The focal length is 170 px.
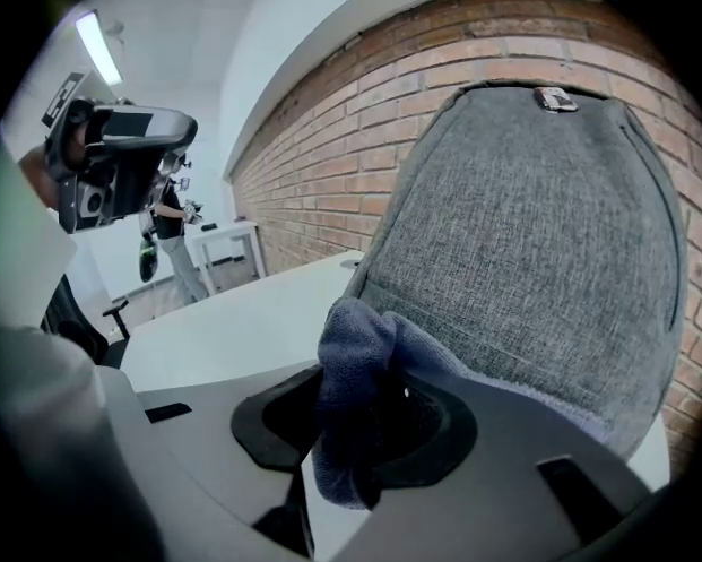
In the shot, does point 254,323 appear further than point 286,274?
No

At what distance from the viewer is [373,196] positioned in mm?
424

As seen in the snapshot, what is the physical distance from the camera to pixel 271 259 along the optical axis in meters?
1.35

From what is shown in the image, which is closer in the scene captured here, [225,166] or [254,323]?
[254,323]

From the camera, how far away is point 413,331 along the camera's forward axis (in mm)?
90

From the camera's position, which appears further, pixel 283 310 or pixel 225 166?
pixel 225 166

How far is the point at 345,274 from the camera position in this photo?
38.8 cm

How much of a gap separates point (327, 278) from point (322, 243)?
0.35 m

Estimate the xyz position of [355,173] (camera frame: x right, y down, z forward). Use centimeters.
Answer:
(1.2, -30.9, 44.2)

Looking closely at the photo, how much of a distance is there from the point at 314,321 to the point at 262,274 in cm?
159.4

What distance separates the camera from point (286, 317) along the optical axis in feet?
0.83

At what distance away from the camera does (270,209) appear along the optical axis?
3.411 feet

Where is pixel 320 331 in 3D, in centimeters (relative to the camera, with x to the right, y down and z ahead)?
(-4.2, 6.9, 22.6)

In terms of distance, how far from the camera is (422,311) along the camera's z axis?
102mm

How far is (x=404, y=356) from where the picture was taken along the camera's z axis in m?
0.09

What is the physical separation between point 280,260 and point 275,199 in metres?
0.42

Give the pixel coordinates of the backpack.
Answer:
(539, 228)

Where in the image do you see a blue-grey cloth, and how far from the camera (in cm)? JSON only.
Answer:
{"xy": [353, 364], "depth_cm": 7.8}

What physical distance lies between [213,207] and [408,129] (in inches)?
126.28
